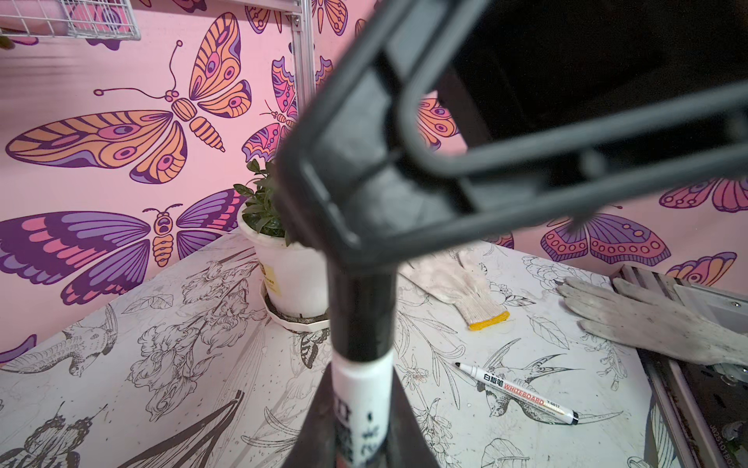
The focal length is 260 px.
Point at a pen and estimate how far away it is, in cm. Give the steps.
Position in the image: (360, 389)
Opposite edges: (332, 364), (393, 364)
Span in pixels = 393 - 332 = 61 px
Physical span ~ 1.4 cm
Distance = focal length * physical span / span in pixels = 260 * 1.4 / 61 = 6.0 cm
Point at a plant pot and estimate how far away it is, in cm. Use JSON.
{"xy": [295, 284], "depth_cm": 34.5}
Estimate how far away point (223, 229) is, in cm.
56.9
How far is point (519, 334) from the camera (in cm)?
37.5
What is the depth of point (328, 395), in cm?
6.9
